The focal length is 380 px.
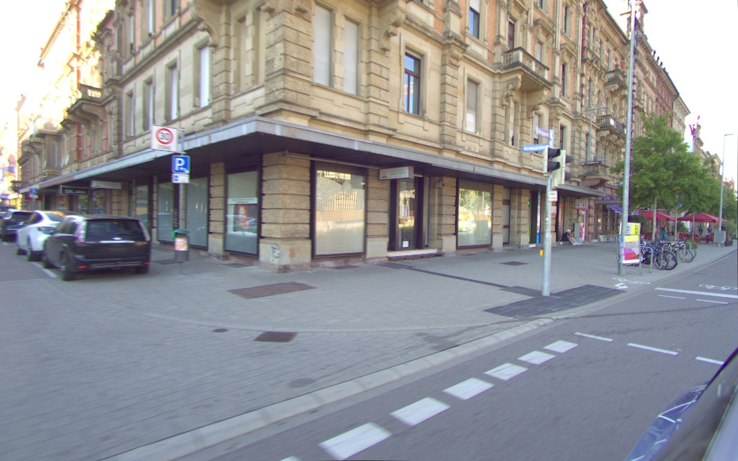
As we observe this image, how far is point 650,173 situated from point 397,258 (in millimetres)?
16601

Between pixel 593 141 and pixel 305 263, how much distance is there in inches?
1022

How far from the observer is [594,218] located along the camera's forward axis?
28.2 metres

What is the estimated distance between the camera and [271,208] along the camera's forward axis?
10347mm

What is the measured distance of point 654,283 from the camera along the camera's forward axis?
1040 centimetres

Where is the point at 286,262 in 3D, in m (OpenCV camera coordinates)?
(-2.07, 0.93, 10.15)

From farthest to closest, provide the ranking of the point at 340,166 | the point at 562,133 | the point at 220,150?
the point at 562,133
the point at 340,166
the point at 220,150

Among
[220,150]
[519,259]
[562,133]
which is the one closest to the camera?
[220,150]

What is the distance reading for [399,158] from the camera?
11.5 m

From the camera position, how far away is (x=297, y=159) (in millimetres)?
10367

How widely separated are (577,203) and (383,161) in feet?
63.4

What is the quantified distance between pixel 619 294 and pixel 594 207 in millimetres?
22881

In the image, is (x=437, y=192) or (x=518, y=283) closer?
(x=518, y=283)

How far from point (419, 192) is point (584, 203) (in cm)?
1634

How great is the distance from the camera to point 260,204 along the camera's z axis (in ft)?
35.3

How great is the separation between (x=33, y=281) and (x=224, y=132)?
516cm

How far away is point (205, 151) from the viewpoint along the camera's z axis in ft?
35.2

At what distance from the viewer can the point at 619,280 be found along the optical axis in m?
10.6

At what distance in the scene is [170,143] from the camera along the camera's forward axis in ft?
31.0

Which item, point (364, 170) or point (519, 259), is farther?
point (519, 259)

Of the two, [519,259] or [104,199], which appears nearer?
[519,259]

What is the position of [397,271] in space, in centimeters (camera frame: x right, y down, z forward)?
(91, 119, 1035)

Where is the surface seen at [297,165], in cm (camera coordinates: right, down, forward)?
(-180, -159, 1036)
